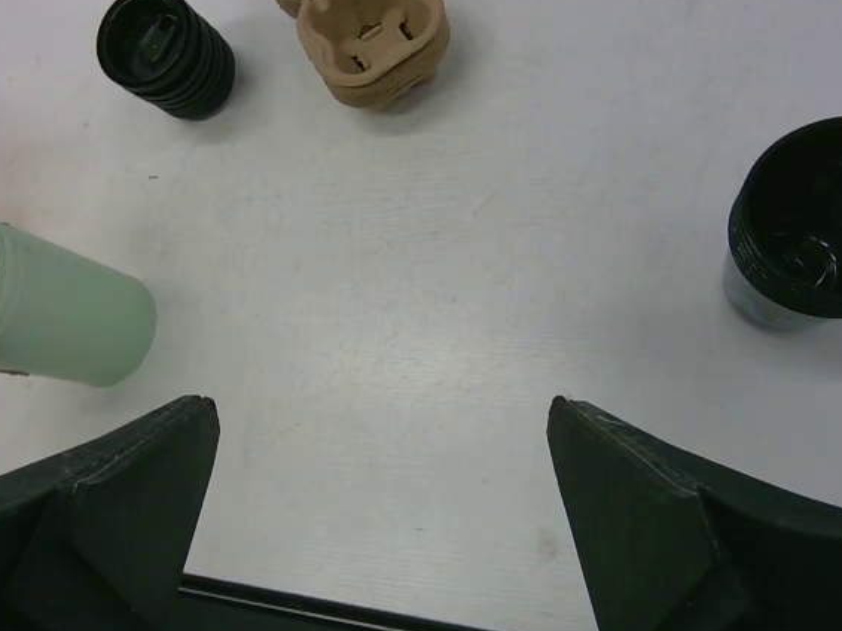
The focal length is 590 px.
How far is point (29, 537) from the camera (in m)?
0.07
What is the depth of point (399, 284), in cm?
45.4
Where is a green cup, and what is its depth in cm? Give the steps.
Pixel: (64, 317)
Opposite edges: (26, 372), (76, 254)
Apparent size = √((76 - 26)² + (372 - 254)²) = 128 px
Actual size ≈ 9.8 cm
Depth = focal length · actual size / apparent size = 590 · 9.8 / 128 = 45.2 cm
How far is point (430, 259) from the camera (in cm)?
45.1
